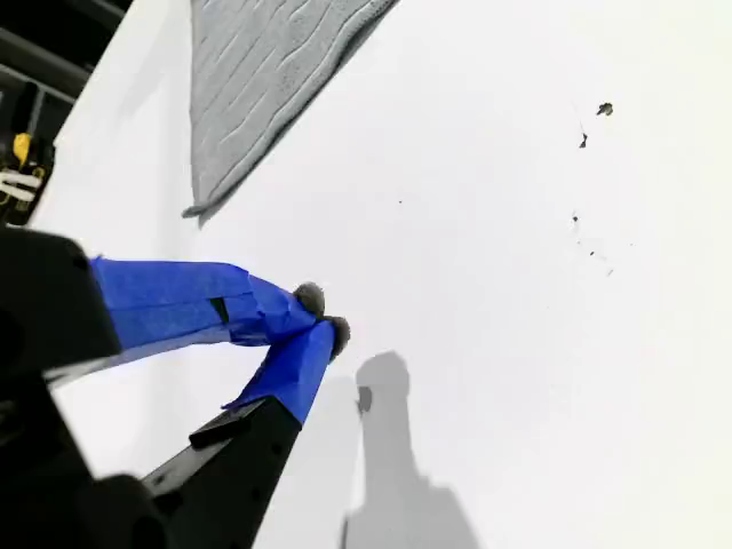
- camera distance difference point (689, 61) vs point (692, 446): 0.02 m
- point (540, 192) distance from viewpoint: 0.13 m
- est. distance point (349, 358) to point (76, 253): 0.11 m
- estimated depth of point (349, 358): 0.17 m
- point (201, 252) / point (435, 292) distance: 0.16 m
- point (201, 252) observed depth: 0.27 m
